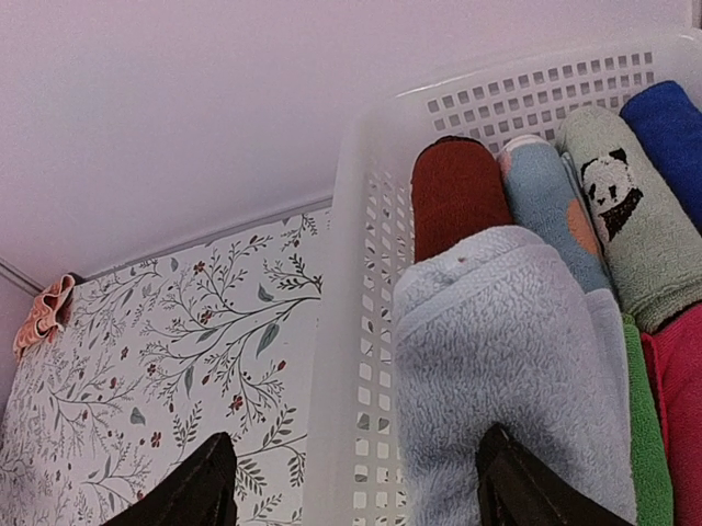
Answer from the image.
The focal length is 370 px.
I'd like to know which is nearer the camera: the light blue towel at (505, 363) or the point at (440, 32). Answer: the light blue towel at (505, 363)
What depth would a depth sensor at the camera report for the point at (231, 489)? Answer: 9cm
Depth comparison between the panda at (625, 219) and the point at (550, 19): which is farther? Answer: the point at (550, 19)
